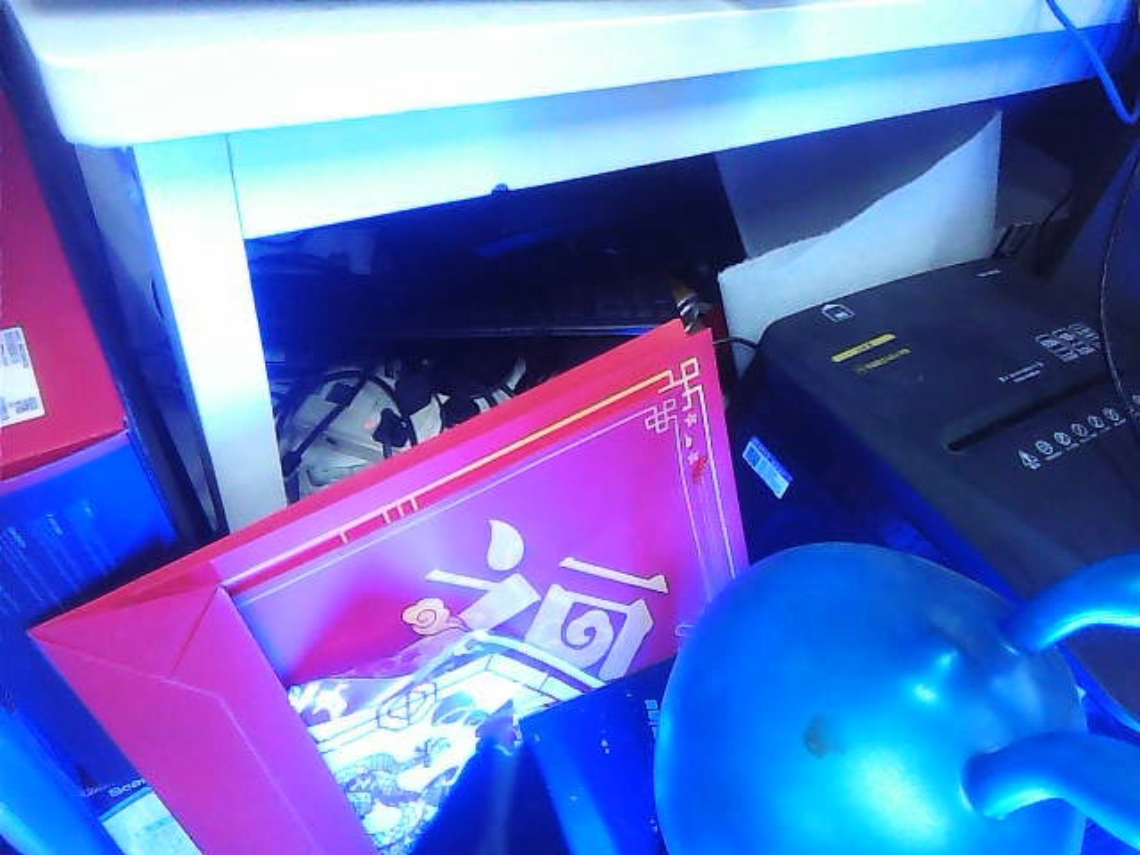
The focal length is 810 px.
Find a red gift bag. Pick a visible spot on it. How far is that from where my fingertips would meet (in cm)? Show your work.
Where the fingertips would meet: at (506, 753), depth ~ 9.5 cm
Red gift bag: at (483, 553), depth ~ 49.5 cm
Forward = object depth - fingertip depth = 49.5 - 9.5 = 40.0 cm
Right of the fingertips ~ -5.3 cm
Down from the fingertips ~ 3.8 cm
Distance = sqrt(forward**2 + right**2 + down**2) = sqrt(40.0**2 + (-5.3)**2 + 3.8**2) = 40.5 cm
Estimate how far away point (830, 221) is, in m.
0.724
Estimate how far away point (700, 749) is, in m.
0.329
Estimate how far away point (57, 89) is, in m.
0.298
